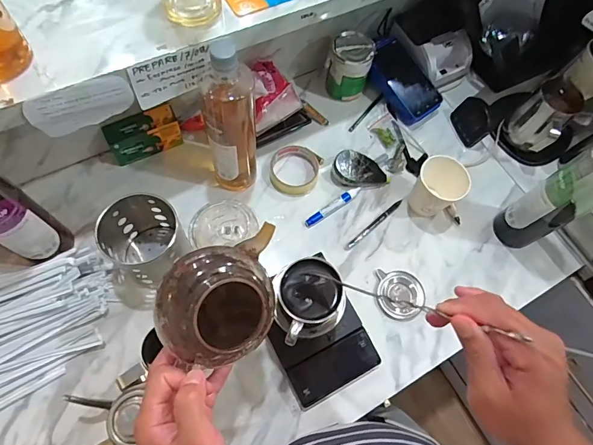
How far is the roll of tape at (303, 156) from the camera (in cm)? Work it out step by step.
Edge pixels: (294, 145), (294, 196)
True span across the line of sight ≈ 8.8 cm
Apparent span = 196 − 145 = 51 px
Focal length ≈ 390 px
Depth = focal length × true span ÷ apparent span = 390 × 8.8 ÷ 51 = 67.3 cm
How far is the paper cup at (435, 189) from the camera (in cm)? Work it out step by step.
Edge pixels: (412, 187), (471, 187)
True span across the line of sight ≈ 9.5 cm
Apparent span = 471 − 412 = 59 px
Depth = focal length × true span ÷ apparent span = 390 × 9.5 ÷ 59 = 62.8 cm
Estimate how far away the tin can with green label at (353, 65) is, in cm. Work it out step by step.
Edge pixels: (357, 31), (337, 100)
True span across the line of sight ≈ 13.1 cm
Apparent span = √((357 − 337)² + (100 − 31)²) = 72 px
Depth = focal length × true span ÷ apparent span = 390 × 13.1 ÷ 72 = 71.0 cm
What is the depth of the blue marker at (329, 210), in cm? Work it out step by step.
Edge pixels: (305, 225), (360, 188)
True span across the line of sight ≈ 11.3 cm
Apparent span = √((360 − 305)² + (225 − 188)²) = 66 px
Depth = focal length × true span ÷ apparent span = 390 × 11.3 ÷ 66 = 66.8 cm
